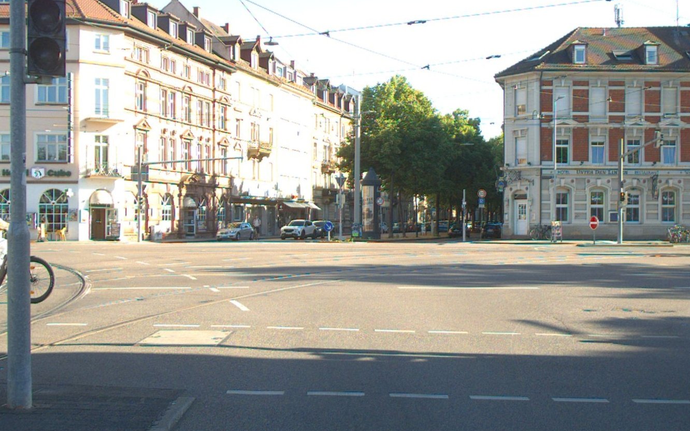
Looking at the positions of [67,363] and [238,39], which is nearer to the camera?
[67,363]

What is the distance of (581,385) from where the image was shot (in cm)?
746

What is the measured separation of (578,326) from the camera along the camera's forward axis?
1151 cm

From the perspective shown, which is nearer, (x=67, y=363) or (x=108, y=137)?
(x=67, y=363)

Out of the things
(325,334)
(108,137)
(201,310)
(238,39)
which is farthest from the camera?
(238,39)

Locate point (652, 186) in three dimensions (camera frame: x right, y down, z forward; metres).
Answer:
(21.34, -1.96, 57.55)

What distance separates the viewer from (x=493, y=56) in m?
22.6

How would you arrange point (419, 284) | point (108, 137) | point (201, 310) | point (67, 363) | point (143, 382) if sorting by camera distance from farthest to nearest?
point (108, 137), point (419, 284), point (201, 310), point (67, 363), point (143, 382)

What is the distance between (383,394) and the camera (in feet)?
23.4

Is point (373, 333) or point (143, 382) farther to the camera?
point (373, 333)

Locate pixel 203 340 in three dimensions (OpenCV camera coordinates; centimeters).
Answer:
(-161, 136, 957)

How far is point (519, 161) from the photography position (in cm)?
5952

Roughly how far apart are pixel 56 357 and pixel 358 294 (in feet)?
25.0

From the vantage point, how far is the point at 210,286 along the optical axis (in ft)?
55.0

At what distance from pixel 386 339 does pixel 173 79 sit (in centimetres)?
5964

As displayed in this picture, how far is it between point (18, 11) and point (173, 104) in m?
62.4

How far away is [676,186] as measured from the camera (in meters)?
57.6

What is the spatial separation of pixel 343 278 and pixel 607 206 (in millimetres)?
43045

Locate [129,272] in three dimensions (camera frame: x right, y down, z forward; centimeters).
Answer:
(-526, 133, 2051)

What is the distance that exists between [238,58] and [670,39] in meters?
38.2

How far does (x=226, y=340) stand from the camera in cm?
948

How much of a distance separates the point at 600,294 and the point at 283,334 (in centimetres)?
795

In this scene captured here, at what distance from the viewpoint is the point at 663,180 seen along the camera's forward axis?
189 feet
